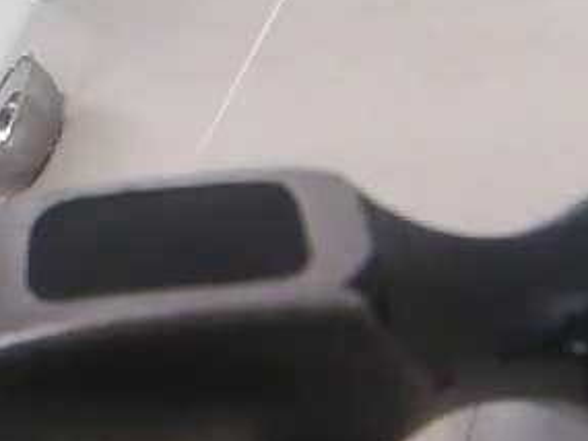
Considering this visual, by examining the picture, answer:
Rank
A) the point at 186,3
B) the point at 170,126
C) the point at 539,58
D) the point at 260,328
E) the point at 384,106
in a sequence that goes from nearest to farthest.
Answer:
the point at 260,328 < the point at 539,58 < the point at 384,106 < the point at 170,126 < the point at 186,3

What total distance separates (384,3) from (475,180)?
240 mm

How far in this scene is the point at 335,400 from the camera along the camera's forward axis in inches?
3.13

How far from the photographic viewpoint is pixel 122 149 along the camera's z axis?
1069 mm

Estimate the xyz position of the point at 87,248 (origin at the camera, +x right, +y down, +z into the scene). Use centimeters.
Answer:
(-1.6, 0.2, 7.7)

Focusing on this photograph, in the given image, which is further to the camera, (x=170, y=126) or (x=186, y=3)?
(x=186, y=3)

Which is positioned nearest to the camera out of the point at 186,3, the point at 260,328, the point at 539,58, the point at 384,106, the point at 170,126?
the point at 260,328

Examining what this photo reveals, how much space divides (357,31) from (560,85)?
247mm

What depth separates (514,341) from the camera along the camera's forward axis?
3.24 inches

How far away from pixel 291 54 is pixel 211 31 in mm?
200

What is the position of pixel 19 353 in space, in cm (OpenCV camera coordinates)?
(-2.0, 1.0, 7.2)

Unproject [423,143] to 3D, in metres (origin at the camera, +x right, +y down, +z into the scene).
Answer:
(0.073, -0.044, 0.603)

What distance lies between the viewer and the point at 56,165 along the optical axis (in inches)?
49.73

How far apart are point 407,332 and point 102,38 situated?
53.03 inches

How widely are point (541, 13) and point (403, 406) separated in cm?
52.6

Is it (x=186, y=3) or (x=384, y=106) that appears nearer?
(x=384, y=106)

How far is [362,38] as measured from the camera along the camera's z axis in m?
0.74

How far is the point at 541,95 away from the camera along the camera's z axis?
0.54 meters

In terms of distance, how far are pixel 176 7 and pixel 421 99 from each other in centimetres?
58.4

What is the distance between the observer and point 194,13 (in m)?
1.08

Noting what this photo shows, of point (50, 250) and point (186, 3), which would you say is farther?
point (186, 3)

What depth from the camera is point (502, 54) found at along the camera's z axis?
1.923ft

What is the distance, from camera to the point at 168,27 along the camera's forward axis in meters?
1.13
